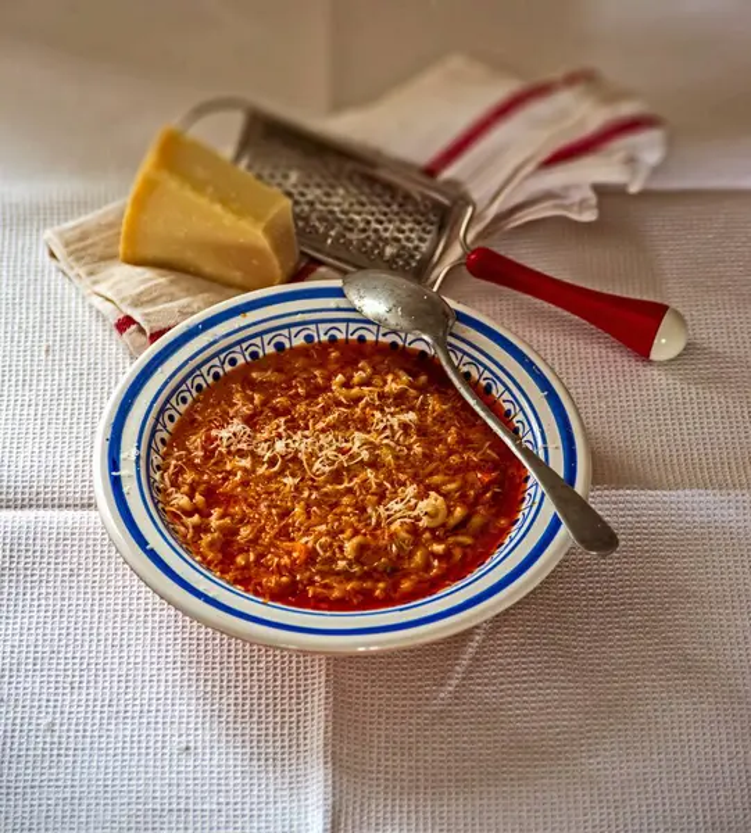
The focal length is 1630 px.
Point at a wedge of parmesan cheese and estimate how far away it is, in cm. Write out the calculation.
Position in the image: (207, 218)
Opposite edges: (136, 182), (296, 263)
Apparent span = √((296 - 136)² + (263 - 182)²) = 179 px
True span ≈ 9.3 cm
Depth = focal length · true span / apparent span = 1630 · 9.3 / 179 = 84.7 cm
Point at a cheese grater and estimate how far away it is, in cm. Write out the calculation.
Position in the image: (411, 222)
Opposite edges: (186, 118), (682, 347)
Apparent span = √((682 - 186)² + (347 - 118)²) = 546 px
True span ≈ 29.9 cm
Depth = focal length · true span / apparent span = 1630 · 29.9 / 546 = 89.3 cm
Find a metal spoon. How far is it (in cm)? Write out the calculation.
Position in the image: (435, 328)
Opposite edges: (368, 270), (610, 553)
Apparent span = √((610 - 368)² + (553 - 270)²) = 372 px
True span ≈ 18.1 cm
Depth = focal length · true span / apparent span = 1630 · 18.1 / 372 = 79.3 cm
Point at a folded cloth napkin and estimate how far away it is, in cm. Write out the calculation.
Position in the image: (432, 135)
Opposite edges: (74, 281), (640, 106)
Apparent span = √((640 - 74)² + (281 - 106)²) = 592 px
True span ≈ 34.3 cm
Depth = focal length · true span / apparent span = 1630 · 34.3 / 592 = 94.4 cm
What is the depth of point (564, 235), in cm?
91.1
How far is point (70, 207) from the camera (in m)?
0.92
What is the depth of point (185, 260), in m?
0.85
